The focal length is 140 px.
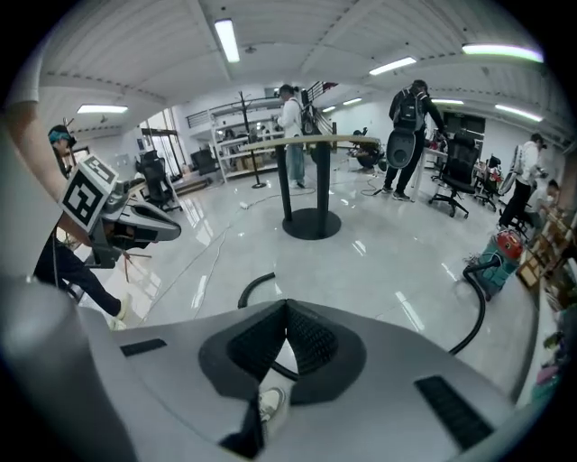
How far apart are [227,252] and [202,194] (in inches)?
91.52

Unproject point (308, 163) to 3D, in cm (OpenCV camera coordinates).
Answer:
(61.8, -205.4, 371.1)

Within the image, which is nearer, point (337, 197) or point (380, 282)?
point (380, 282)

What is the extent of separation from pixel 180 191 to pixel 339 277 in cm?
429.0

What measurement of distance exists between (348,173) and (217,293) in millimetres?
3124

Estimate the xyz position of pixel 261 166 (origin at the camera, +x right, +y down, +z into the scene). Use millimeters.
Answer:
(-676, -1765, 3324)

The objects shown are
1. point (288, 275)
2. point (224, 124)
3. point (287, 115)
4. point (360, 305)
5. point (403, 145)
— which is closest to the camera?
point (360, 305)

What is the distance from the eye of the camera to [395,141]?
1109 millimetres

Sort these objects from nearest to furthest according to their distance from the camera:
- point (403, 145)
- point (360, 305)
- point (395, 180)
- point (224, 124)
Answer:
1. point (360, 305)
2. point (403, 145)
3. point (395, 180)
4. point (224, 124)

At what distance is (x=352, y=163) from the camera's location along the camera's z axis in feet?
10.50

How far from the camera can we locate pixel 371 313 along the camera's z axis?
57.9 centimetres

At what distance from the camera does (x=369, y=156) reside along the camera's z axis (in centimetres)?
254.7

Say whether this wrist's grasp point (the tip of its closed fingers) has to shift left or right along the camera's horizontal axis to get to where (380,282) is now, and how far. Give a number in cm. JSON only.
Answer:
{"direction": "right", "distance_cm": 57.4}

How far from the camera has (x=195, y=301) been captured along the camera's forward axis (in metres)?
0.71

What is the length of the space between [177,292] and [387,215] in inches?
80.26

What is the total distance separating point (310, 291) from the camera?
73.2cm

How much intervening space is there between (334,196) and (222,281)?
1.66 m

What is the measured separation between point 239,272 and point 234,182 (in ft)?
8.92

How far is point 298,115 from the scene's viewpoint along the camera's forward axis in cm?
144.6

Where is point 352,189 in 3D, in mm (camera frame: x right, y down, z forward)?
(987, -673, 1923)

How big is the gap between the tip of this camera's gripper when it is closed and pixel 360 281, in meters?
0.81

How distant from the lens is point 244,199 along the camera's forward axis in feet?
6.53

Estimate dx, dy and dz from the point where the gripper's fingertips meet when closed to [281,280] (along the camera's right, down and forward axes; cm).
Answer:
(-3.0, 23.2, 70.6)

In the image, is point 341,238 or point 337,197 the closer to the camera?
point 341,238

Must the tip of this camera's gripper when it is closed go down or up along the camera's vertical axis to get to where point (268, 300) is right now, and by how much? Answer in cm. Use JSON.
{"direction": "down", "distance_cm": 31.6}

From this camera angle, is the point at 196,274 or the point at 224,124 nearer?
the point at 196,274

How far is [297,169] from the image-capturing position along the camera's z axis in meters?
2.06
